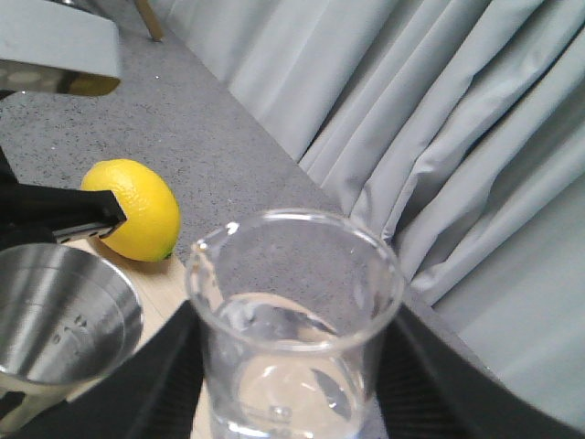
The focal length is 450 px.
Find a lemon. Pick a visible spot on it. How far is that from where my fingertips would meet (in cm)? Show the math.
Where the fingertips would meet: pixel (298, 331), depth ≈ 11.7 cm
Lemon: pixel (147, 237), depth ≈ 32.4 cm
Forward = object depth - fingertip depth = 32.4 - 11.7 = 20.7 cm
Right of the fingertips ≈ -10.8 cm
Down from the fingertips ≈ -1.2 cm
Distance = √(forward² + right² + down²) = √(20.7² + (-10.8)² + (-1.2)²) = 23.4 cm
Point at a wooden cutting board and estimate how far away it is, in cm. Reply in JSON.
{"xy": [159, 281], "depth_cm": 35.4}
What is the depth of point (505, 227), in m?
0.53
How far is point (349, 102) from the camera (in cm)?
64.1
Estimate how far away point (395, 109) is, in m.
0.59
